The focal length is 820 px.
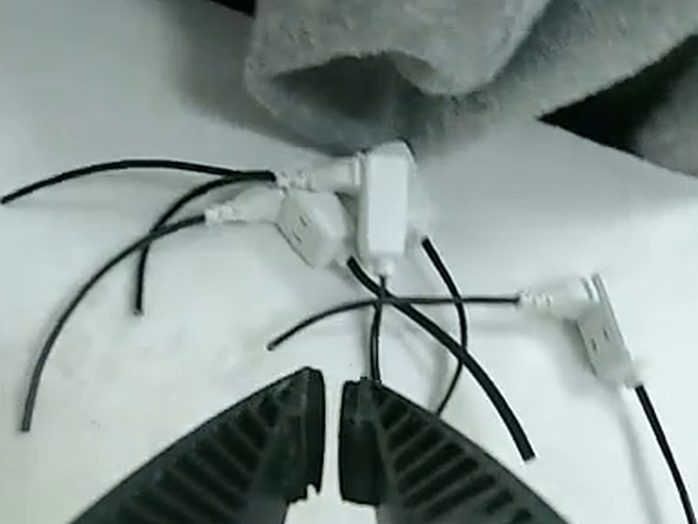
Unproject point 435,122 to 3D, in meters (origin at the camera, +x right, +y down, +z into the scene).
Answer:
(0.044, -0.071, 0.420)

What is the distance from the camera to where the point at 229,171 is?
406 millimetres

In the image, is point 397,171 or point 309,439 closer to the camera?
point 309,439

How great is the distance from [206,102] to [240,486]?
1.190 feet

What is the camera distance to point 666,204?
482mm

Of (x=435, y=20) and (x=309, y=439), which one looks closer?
(x=309, y=439)

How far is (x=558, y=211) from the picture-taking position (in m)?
0.457

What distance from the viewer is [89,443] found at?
1.038ft

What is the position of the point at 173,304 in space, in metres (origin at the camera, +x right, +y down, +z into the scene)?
(-0.077, 0.019, 0.362)

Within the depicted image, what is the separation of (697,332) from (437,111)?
0.574 ft

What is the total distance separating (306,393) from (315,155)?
12.56 inches

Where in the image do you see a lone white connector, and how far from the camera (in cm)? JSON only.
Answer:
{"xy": [608, 328], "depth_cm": 38.4}

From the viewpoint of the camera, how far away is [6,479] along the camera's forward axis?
30.2 centimetres

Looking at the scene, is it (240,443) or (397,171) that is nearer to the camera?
(240,443)

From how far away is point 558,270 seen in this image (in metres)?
0.430

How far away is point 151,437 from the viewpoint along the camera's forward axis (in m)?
0.323

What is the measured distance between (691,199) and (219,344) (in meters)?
0.301

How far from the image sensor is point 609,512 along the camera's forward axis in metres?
0.351
